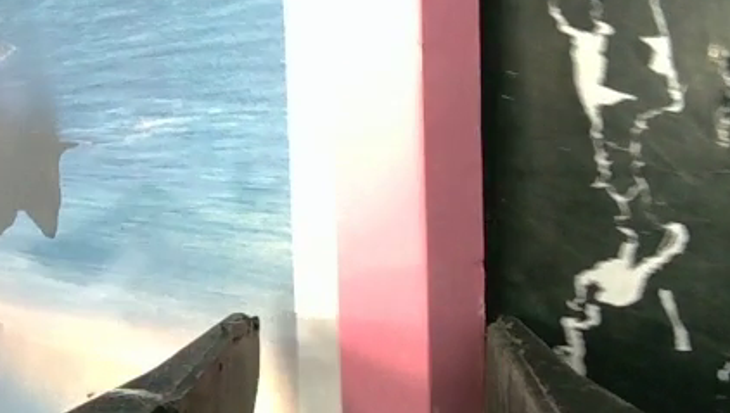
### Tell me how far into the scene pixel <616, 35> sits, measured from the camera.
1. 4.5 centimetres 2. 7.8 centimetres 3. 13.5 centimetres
3

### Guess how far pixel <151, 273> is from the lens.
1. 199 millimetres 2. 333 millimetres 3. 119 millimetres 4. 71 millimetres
1

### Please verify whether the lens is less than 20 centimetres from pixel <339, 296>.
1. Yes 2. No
1

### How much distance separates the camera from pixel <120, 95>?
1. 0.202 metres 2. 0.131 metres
1

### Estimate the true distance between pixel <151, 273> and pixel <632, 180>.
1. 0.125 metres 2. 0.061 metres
1

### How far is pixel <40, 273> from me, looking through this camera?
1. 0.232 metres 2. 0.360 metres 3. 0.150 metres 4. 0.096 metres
1

